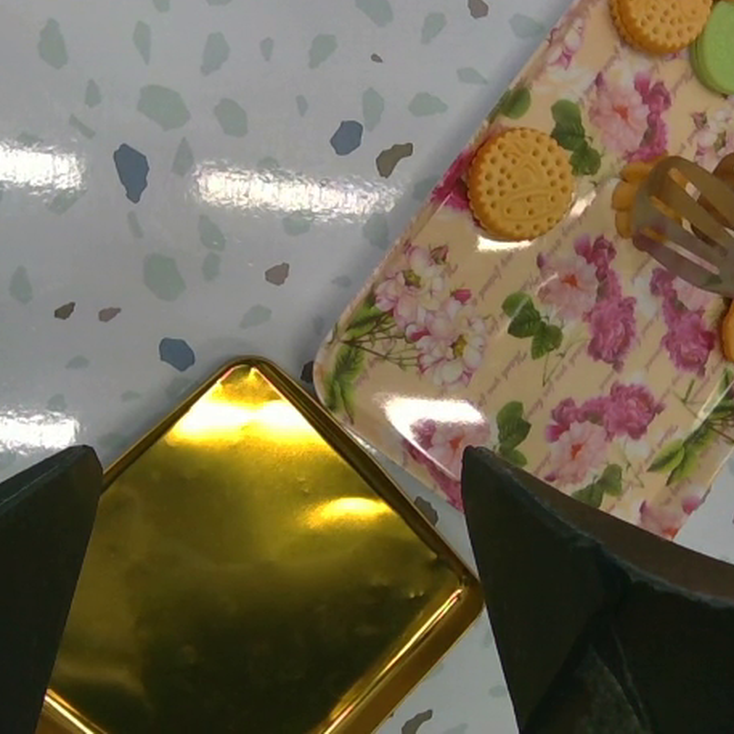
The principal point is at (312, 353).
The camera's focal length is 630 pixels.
Give the vector from the gripper fingertips to the orange cookie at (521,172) in mm, in the camera frame with x right, y down, z forward.
(98, -102, 119)
